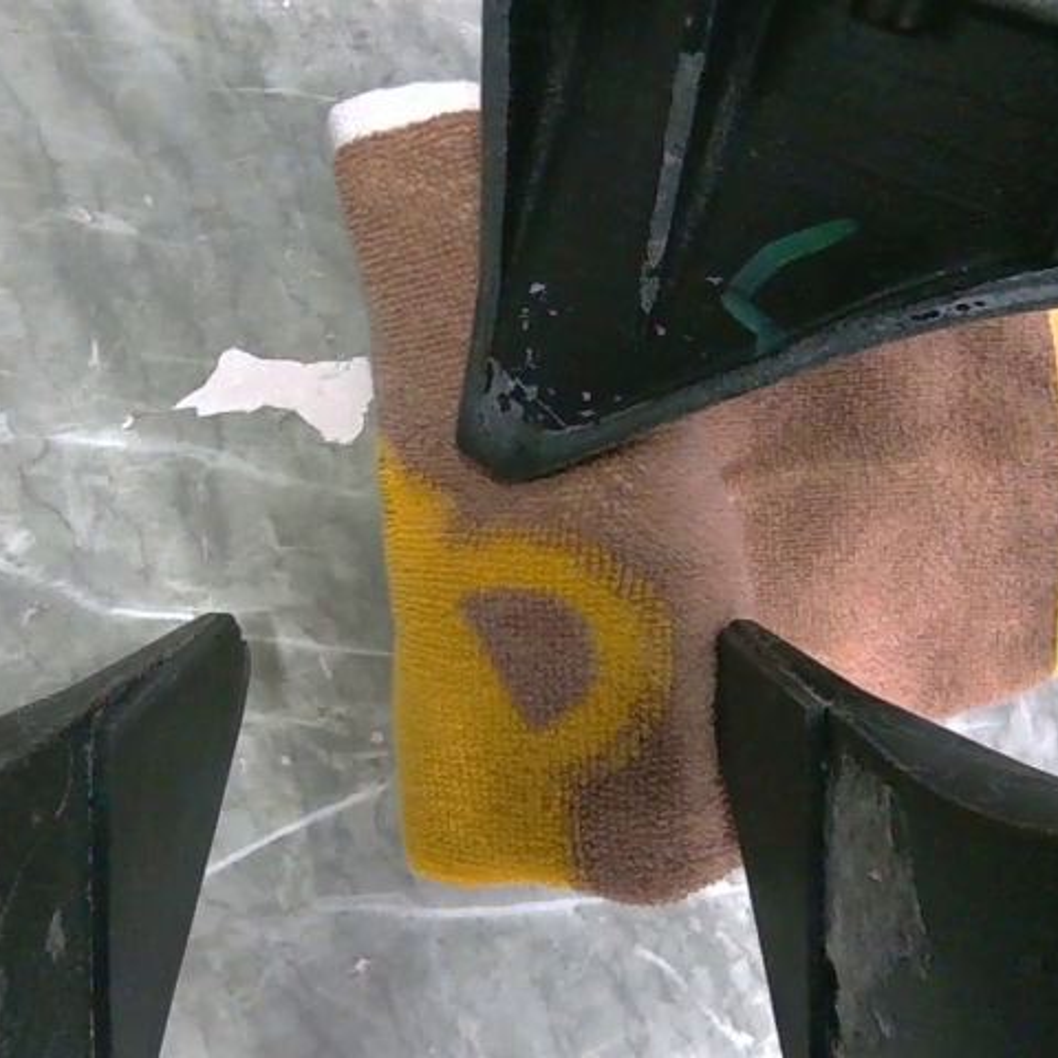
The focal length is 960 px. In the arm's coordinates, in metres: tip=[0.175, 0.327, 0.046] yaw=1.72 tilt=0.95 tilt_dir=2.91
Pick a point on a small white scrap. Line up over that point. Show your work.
Small white scrap: at (276, 389)
Where the gripper would land: (474, 644)
Offset right in the image ≈ -0.021 m
Offset up in the image ≈ 0.043 m
Image right, in the arm's axes = (cos(yaw), sin(yaw)) = (cos(1.72), sin(1.72)) = (-0.149, 0.989)
Image up, in the arm's axes = (-sin(yaw), cos(yaw)) = (-0.989, -0.149)
Move = offset right × image right + offset up × image up = -0.021 × (-0.149, 0.989) + 0.043 × (-0.989, -0.149) = (-0.039, -0.027) m
New position = tip + move = (0.175, 0.327) + (-0.039, -0.027) = (0.136, 0.300) m
Length of the move = √((-0.039)² + (-0.027)²) = 0.047 m
Lined up before the move (within 0.02 m)? 0.047 ≥ 0.02, so no
